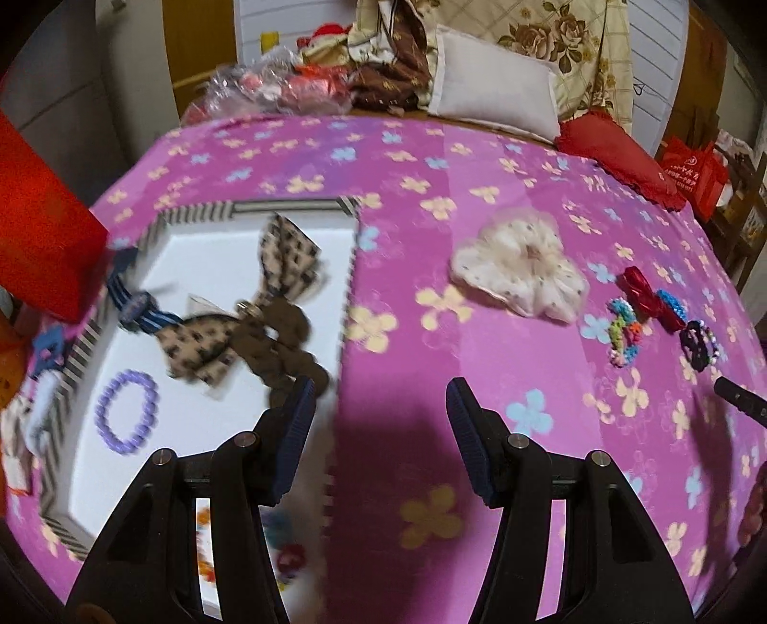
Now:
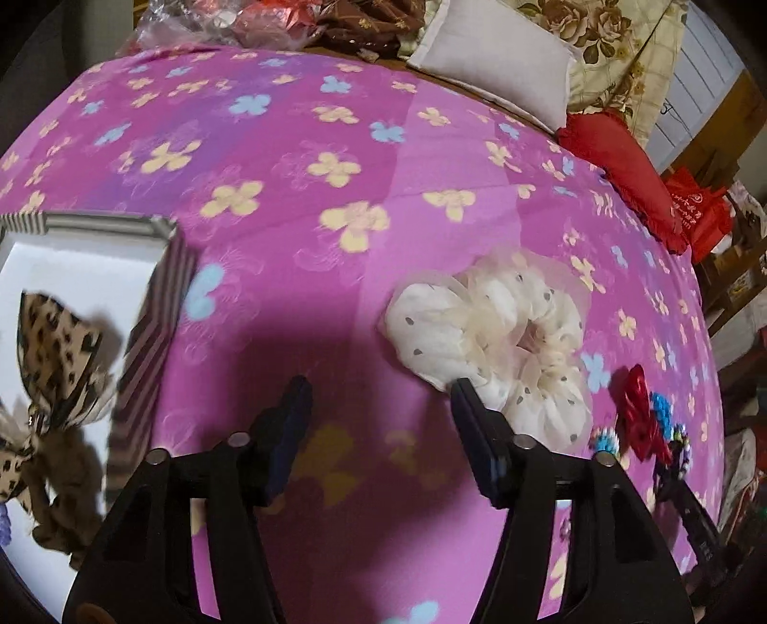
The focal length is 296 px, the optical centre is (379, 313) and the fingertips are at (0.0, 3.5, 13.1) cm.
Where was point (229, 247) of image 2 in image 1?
[376, 220]
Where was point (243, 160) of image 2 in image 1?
[359, 184]
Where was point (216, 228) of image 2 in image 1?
[364, 213]
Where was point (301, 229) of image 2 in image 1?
[411, 211]
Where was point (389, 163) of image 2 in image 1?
[445, 179]
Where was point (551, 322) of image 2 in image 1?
[537, 240]
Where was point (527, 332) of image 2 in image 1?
[528, 251]
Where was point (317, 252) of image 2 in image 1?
[424, 220]
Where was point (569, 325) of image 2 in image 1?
[549, 238]
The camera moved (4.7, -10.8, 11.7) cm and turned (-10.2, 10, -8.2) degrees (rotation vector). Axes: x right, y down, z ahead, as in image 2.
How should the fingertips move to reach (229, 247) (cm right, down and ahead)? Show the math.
Match in image 1: (376, 220)
Lens distortion: too large to triangulate
Depth by eye: about 14.5 cm
Right of the camera: about -8.3 cm
Down from the camera: about -3.7 cm
From the fingertips = (right, down, depth) - fingertips = (-8.3, -3.7, 14.5) - (0.0, 3.5, 13.1) = (-8.3, -7.2, 1.4) cm
If I closed now, would that point be between the fingertips? no
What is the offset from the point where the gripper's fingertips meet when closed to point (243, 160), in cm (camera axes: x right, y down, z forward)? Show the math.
Match in image 1: (359, 184)
Lens distortion: too large to triangulate
Depth by eye: about 17.7 cm
Right of the camera: about -9.9 cm
Down from the camera: about -11.1 cm
From the fingertips = (right, down, depth) - fingertips = (-9.9, -11.1, 17.7) - (0.0, 3.5, 13.1) = (-9.9, -14.6, 4.6) cm
If I closed now, would that point be between the fingertips? no
